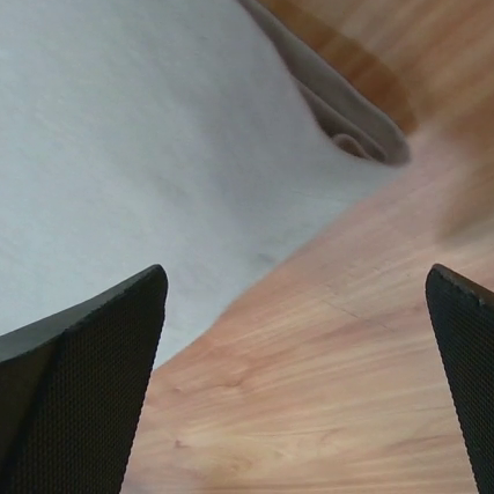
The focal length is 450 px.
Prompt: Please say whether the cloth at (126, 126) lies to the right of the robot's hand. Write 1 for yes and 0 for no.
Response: 0

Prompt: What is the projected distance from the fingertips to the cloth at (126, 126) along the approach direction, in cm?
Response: about 4.8 cm

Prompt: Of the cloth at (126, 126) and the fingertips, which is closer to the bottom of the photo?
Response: the fingertips

